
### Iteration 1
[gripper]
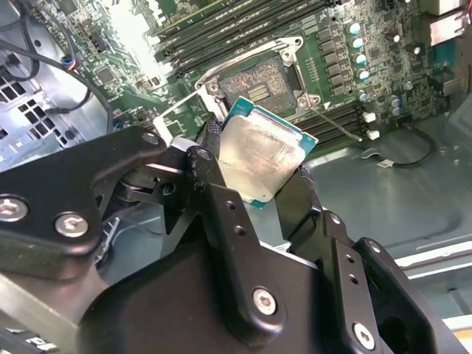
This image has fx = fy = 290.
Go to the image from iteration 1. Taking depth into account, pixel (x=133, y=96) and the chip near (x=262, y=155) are 18.5 centimeters apart.

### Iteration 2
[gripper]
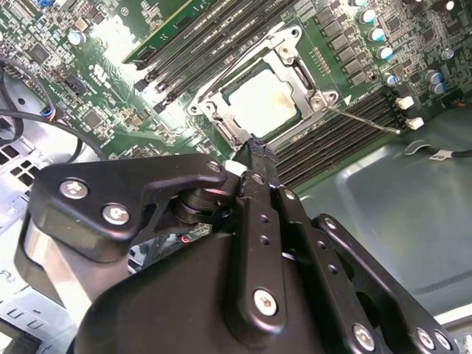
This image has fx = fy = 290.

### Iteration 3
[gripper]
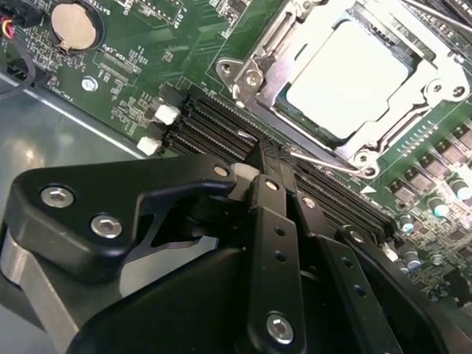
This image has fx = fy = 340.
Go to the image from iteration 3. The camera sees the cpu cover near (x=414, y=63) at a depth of 14.6 centimeters.
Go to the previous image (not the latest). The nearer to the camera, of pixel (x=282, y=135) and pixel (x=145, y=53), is pixel (x=145, y=53).
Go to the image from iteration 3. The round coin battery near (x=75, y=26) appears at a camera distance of 15.2 centimeters.
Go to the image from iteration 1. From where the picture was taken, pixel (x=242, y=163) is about 14.6 centimeters away.
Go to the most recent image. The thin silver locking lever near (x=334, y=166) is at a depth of 18.2 centimeters.
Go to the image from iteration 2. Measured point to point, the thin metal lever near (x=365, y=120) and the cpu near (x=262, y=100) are 8.5 centimeters apart.
